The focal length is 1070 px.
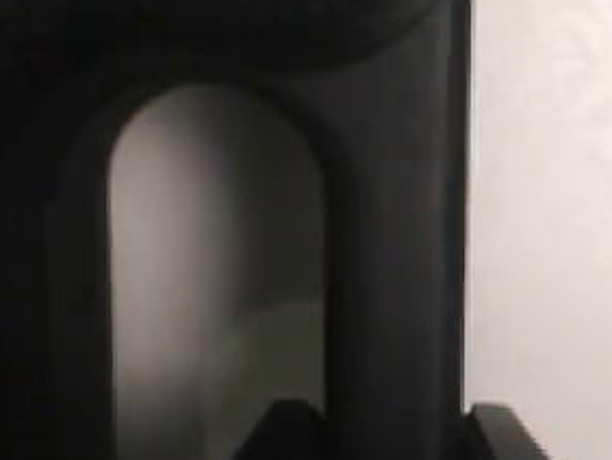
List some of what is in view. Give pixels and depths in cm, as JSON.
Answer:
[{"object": "handle cutout", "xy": [215, 261], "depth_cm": 14.1}]

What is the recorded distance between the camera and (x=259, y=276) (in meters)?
0.141

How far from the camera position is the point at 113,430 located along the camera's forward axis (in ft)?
0.459

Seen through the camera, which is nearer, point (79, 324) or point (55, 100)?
point (55, 100)

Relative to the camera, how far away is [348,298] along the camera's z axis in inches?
3.96

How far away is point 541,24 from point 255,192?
43 mm

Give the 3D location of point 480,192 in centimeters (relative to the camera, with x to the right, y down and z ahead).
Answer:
(2.3, -0.5, 14.1)

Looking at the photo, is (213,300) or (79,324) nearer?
(79,324)

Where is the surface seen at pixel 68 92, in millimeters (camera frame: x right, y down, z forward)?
(-21, -12, 97)

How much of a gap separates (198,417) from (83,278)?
32mm

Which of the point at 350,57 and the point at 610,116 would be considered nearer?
the point at 350,57

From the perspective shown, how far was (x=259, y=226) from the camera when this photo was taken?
14.0 centimetres

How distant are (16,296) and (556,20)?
7.7 centimetres

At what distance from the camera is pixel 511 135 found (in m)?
0.140

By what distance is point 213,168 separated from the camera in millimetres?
139

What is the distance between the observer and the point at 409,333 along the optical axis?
100 millimetres

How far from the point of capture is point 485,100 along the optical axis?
13.9 centimetres
